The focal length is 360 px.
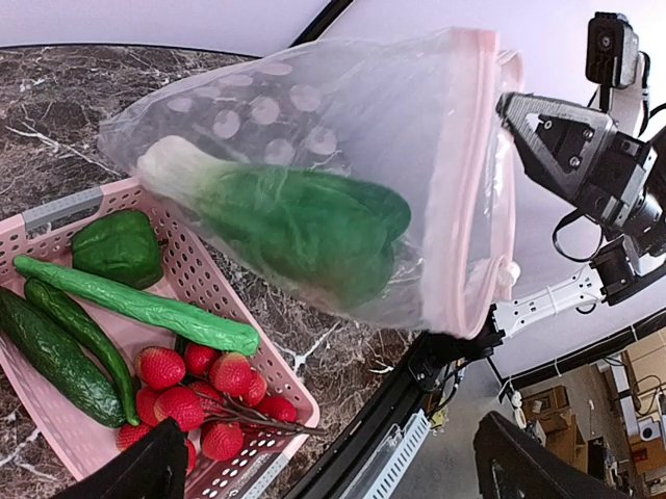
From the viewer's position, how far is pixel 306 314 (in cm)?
48.6

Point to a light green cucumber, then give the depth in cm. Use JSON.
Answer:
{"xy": [135, 305], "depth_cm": 26.8}

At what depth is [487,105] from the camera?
140 millimetres

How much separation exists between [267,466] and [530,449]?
25.6cm

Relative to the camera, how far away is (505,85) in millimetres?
176

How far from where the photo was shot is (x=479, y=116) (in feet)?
0.47

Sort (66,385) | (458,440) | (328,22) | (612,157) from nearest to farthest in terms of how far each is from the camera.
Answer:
(612,157)
(66,385)
(458,440)
(328,22)

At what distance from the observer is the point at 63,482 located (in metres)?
0.20

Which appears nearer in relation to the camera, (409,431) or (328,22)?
(409,431)

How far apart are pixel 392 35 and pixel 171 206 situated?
685 mm

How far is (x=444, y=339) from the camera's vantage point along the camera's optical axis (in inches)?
23.60

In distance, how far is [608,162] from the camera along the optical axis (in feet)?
0.58

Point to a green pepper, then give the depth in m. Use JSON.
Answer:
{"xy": [117, 246], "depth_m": 0.281}

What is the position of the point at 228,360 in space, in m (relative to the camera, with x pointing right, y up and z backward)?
(-0.080, -0.091, -0.282)

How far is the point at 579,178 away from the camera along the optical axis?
186 mm

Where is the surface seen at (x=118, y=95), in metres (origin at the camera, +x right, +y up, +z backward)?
(-0.305, 0.230, -0.434)

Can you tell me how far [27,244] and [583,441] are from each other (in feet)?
12.91

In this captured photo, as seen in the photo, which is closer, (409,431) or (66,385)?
(66,385)

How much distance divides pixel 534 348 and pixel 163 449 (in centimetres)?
85.8

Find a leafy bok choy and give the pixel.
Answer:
(302, 224)
